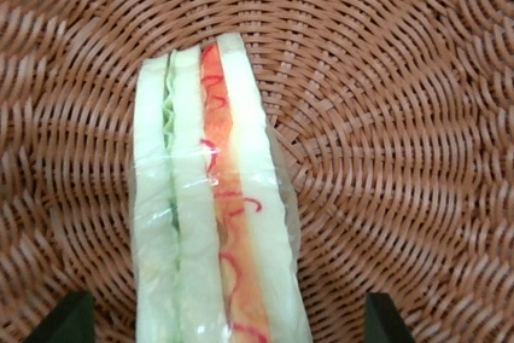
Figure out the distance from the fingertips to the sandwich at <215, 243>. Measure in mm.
37
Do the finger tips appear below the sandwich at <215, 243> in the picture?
yes
